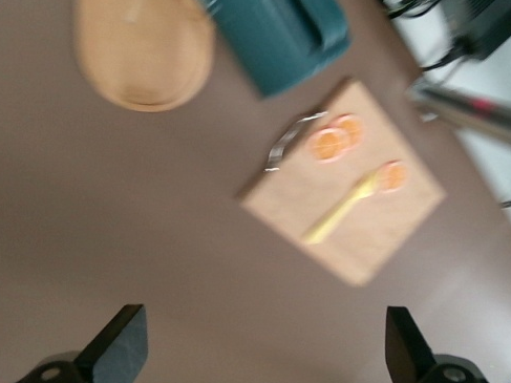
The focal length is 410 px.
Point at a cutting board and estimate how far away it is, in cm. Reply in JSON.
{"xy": [290, 198], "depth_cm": 61.6}
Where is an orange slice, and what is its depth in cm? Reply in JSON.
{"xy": [391, 176], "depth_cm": 69.2}
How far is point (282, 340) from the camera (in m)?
0.76
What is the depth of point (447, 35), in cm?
64.8
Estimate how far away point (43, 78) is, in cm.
42.0
